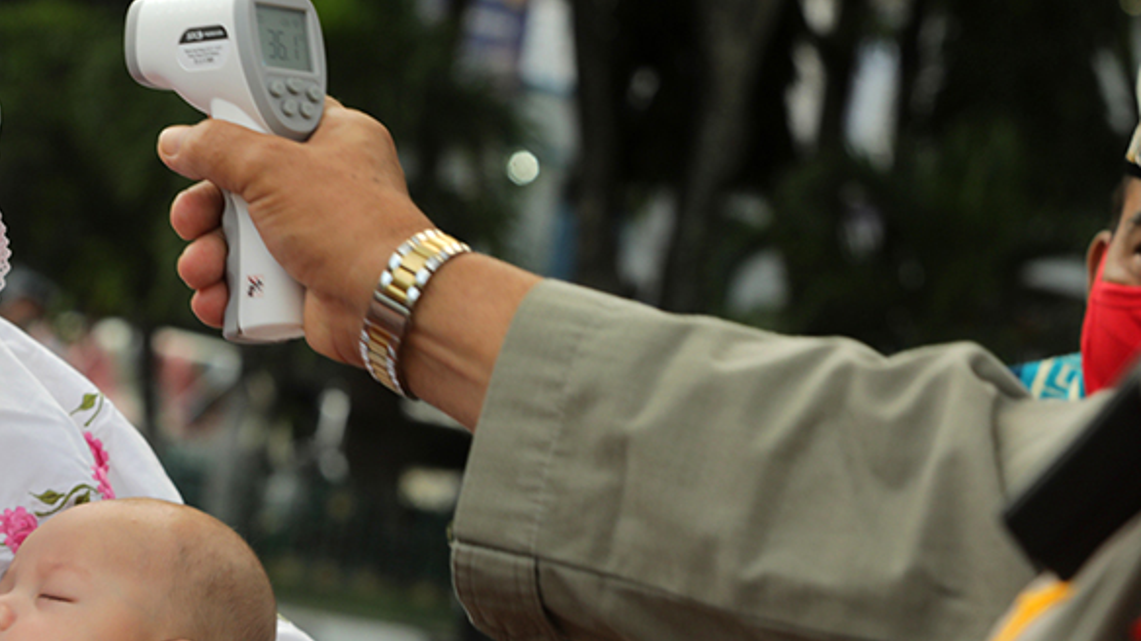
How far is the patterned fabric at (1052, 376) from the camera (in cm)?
151.8
